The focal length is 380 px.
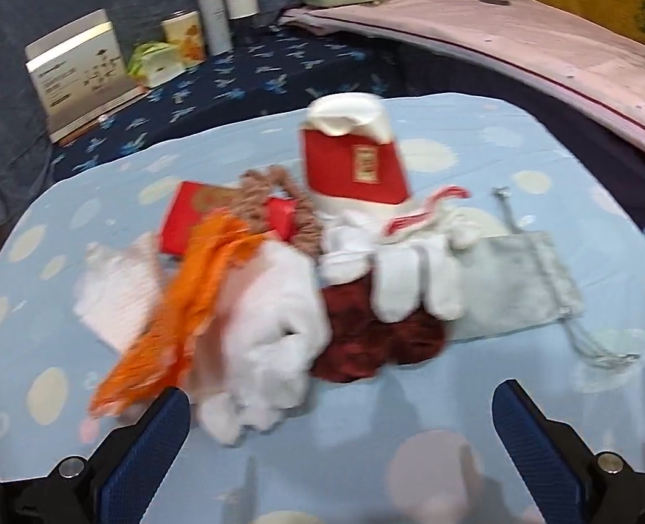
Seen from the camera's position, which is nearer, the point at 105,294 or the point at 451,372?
the point at 451,372

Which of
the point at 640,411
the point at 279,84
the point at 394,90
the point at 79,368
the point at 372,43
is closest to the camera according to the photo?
the point at 640,411

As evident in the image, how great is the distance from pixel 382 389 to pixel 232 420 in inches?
3.11

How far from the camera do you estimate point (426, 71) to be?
717 mm

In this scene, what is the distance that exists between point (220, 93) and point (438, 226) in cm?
54.0

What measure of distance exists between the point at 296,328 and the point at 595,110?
1.485 feet

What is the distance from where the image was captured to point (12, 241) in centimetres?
36.3

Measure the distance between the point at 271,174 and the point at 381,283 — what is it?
11.7 centimetres

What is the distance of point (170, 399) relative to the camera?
0.315 feet

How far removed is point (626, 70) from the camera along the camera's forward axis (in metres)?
0.43

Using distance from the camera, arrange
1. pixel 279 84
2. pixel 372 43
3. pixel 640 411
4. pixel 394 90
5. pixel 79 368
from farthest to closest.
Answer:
pixel 394 90
pixel 372 43
pixel 279 84
pixel 79 368
pixel 640 411

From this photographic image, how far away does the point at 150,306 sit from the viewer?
224 mm

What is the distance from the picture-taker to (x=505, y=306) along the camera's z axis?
202 millimetres

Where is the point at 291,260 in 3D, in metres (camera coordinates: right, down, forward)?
(-0.016, -0.001, 0.200)

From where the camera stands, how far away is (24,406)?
0.652ft

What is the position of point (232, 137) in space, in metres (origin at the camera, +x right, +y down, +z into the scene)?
(-0.101, -0.138, 0.400)

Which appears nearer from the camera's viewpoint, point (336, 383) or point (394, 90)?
point (336, 383)

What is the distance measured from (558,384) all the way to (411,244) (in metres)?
0.11

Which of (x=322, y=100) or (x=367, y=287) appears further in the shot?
(x=322, y=100)

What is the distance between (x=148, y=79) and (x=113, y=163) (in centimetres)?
38.1

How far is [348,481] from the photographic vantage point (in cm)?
15.6

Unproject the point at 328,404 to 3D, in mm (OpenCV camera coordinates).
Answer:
(3, 73, 186)

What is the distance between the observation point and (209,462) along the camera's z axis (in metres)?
0.17
